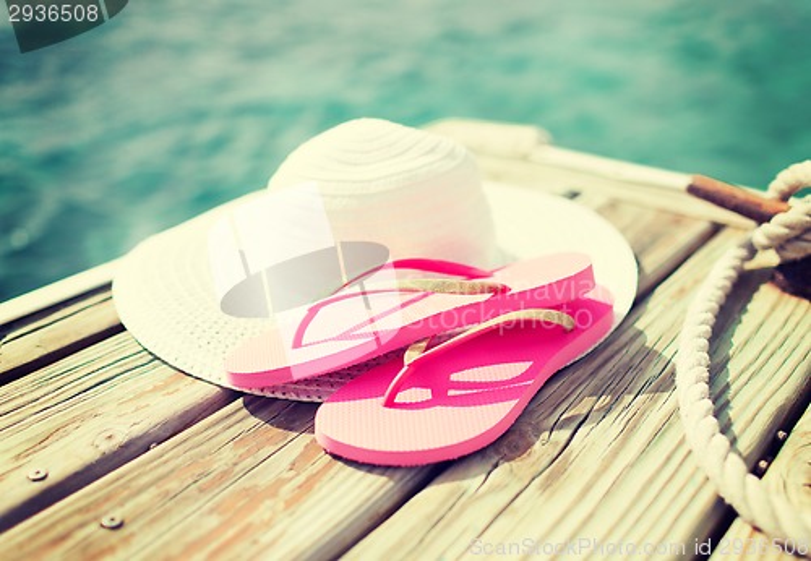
[request] Length of the pink flip flop located at (401, 315) in inches?
[reply] 10.2 inches
[request] Tell me how far into the scene the pink flip flop located at (401, 315) sits, measured from the camera. I need it in inches.
[reply] 29.2 inches
[request] Give me the range from the camera to the sun hat located at (357, 206). I need it in inches.
[reply] 30.6 inches
